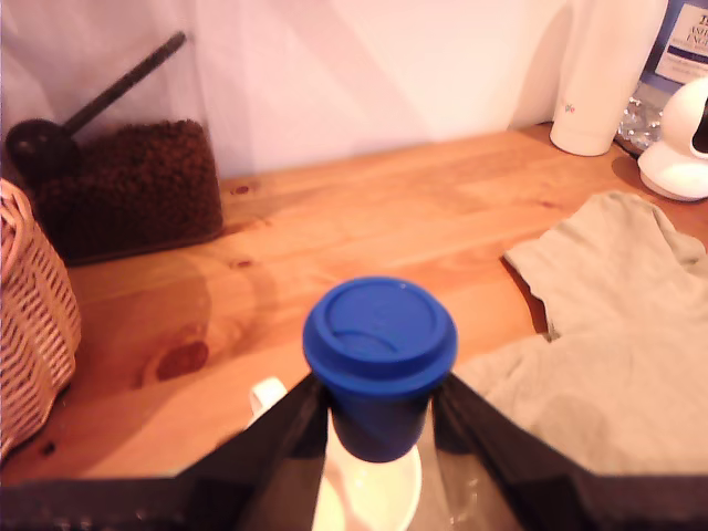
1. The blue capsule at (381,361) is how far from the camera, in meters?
0.103 m.
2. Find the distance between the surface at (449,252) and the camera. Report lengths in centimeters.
44.3 cm.
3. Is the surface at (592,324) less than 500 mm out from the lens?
Yes.
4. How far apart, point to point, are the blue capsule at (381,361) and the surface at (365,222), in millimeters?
371 mm.
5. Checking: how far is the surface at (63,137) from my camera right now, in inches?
14.4 in.
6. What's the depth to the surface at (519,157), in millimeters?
570 mm.
